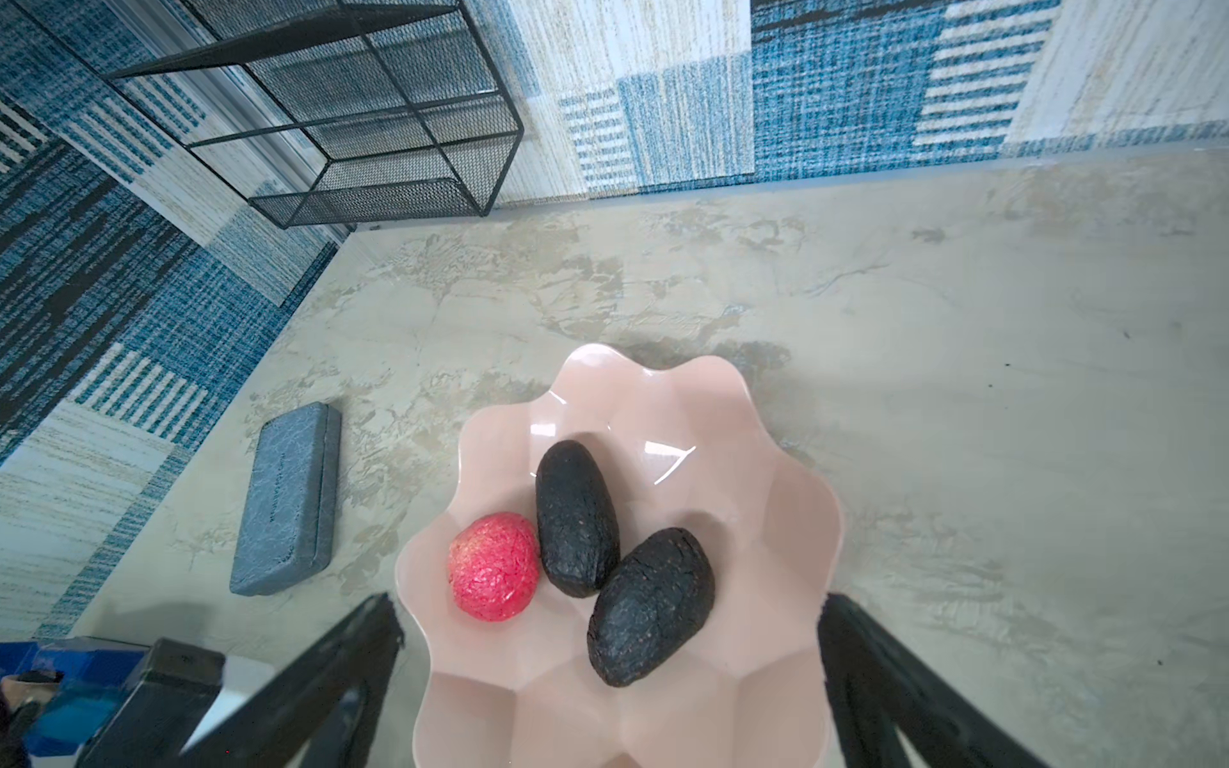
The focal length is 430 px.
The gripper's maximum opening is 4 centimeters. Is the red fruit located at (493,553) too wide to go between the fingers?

Yes.

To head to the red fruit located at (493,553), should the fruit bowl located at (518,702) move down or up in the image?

Up.

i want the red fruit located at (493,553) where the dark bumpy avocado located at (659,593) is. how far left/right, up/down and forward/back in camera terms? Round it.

9 centimeters to the right; 1 centimeter down; 2 centimeters back.

